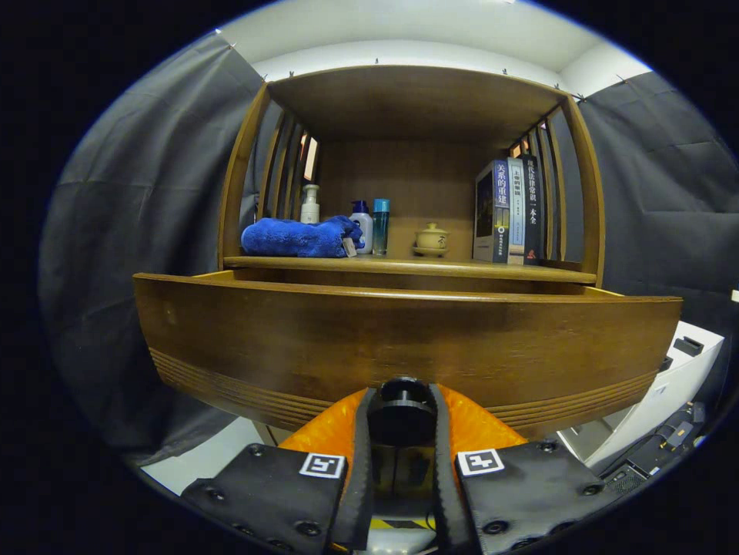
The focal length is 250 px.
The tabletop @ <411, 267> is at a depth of 12.0 inches.
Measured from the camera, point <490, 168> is 18.6 inches away.
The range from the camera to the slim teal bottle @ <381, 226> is 24.0 inches.
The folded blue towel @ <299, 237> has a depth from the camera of 14.4 inches.
